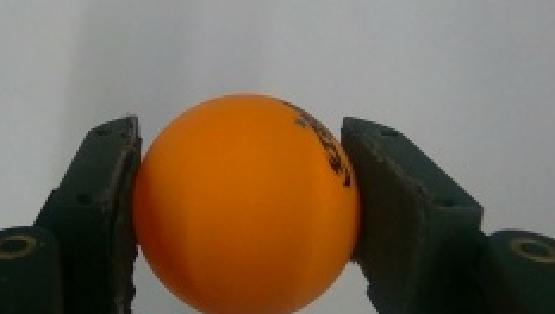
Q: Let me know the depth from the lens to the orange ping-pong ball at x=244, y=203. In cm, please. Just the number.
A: 7.1
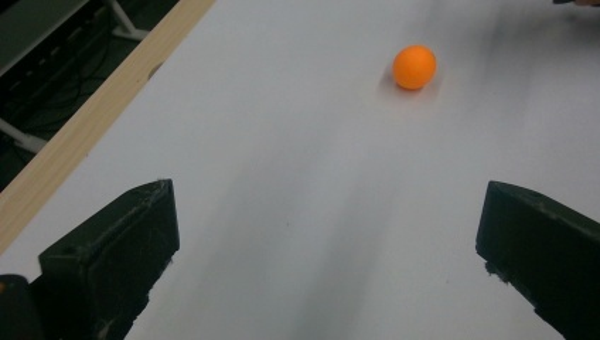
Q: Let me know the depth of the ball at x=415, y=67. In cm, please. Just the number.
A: 28.2
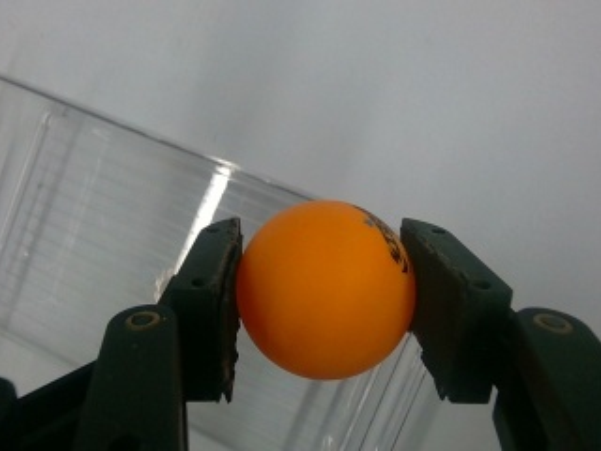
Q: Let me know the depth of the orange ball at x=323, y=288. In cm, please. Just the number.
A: 6.9
